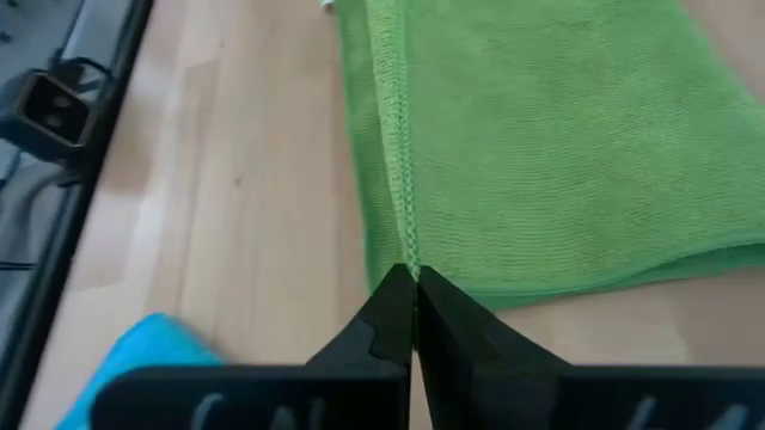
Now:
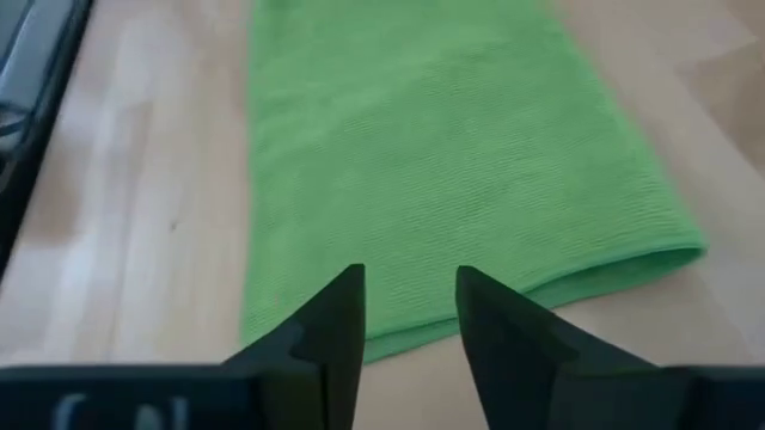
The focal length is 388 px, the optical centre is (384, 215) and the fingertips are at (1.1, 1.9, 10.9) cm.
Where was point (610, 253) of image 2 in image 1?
[713, 240]
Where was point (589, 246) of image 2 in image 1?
[690, 231]
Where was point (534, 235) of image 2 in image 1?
[638, 217]
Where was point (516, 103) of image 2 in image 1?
[618, 66]
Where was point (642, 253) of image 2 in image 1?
[746, 243]
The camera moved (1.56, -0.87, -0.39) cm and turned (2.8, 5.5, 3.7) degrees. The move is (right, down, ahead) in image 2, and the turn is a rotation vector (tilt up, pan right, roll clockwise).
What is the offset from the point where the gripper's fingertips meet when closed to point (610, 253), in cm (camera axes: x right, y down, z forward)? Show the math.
In image 1: (713, 240)
Lens distortion: small
With the camera's turn undone = (713, 240) rotated by (-2.8, -5.5, -3.7) degrees = (656, 238)
Shift in x = 656 - 610 = 46 px
Pixels from centre = 656 - 384 = 272 px
Depth = (focal length × move right - pixels from centre × move ahead) / shift = (388 × 1.56 - 272 × (-0.39)) / 46 = (605.28 - (-106.08)) / 46 = 711.36 / 46 = 15.5 cm
Right of the camera = (x - centre x) × depth / focal length = (610 - 384) × 15.5 / 388 = 9.0 cm
Down from the camera = (y - centre y) × depth / focal length = (253 - 215) × 15.5 / 388 = 1.5 cm
From the fingertips = (right, down, depth) - fingertips = (9.0, 1.5, 15.5) - (1.1, 1.9, 10.9) = (7.9, -0.4, 4.6) cm
Between the fingers? no
